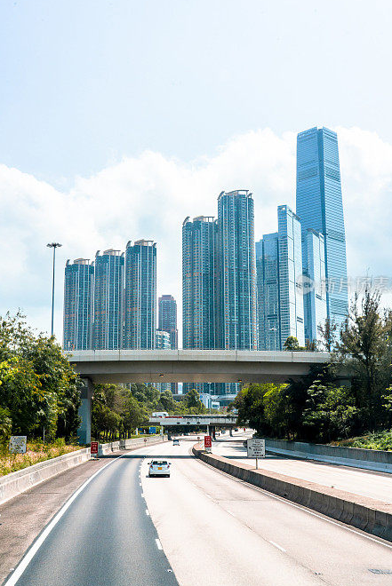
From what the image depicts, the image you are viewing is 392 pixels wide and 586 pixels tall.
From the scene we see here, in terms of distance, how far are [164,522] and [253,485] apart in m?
15.3

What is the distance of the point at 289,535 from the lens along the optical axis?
17047 millimetres

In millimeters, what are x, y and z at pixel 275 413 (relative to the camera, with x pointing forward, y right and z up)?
(78992, 9836, -14989)

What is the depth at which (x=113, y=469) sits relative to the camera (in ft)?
166

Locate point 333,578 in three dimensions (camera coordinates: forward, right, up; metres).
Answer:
(11.89, 2.57, -5.34)

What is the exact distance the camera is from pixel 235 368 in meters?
67.3

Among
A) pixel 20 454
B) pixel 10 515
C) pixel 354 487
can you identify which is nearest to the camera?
pixel 10 515

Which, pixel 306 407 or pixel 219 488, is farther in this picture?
pixel 306 407

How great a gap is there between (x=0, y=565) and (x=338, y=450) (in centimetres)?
4507

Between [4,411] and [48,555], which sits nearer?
[48,555]

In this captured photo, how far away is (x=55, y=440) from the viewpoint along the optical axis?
65180 millimetres

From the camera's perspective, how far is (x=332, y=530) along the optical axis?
59.5 ft

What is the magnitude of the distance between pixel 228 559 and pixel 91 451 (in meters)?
56.4

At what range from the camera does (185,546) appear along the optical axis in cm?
1564

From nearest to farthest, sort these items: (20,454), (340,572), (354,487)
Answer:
(340,572) < (354,487) < (20,454)

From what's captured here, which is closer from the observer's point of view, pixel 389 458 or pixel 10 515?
pixel 10 515

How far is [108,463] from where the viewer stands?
58.4m

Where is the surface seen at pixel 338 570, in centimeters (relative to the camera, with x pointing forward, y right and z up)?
(1263, 282, -551)

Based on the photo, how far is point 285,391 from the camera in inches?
2815

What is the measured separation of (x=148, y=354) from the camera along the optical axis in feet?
211

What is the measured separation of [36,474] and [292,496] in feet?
53.7

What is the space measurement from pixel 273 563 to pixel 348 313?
5561cm

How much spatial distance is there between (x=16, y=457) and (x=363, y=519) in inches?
1055
